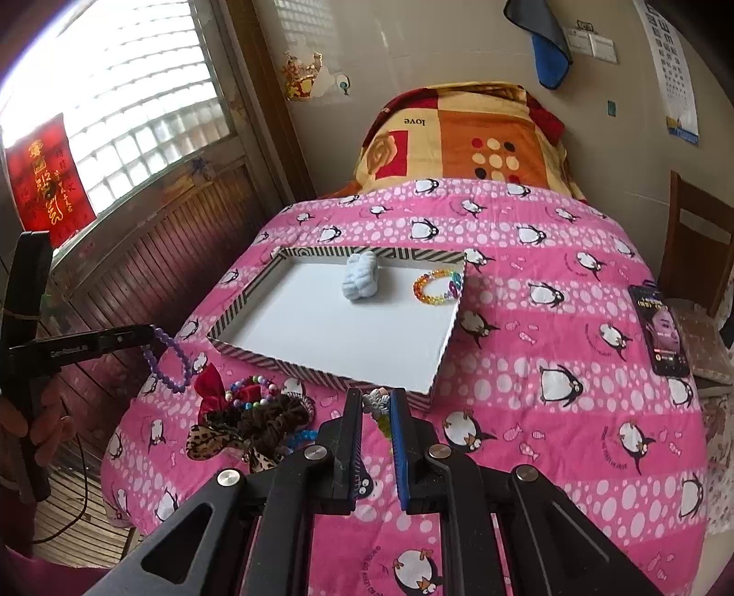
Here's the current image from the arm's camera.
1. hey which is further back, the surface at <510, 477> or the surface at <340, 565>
the surface at <340, 565>
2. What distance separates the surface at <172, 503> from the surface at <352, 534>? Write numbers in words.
nine inches
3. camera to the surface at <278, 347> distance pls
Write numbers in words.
fifteen inches
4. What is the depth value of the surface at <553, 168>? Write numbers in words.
nineteen inches
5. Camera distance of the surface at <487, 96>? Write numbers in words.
twenty inches
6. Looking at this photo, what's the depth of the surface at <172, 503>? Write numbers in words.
nine inches
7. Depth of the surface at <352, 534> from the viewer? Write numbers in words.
eight inches
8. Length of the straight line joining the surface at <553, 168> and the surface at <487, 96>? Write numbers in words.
ten inches
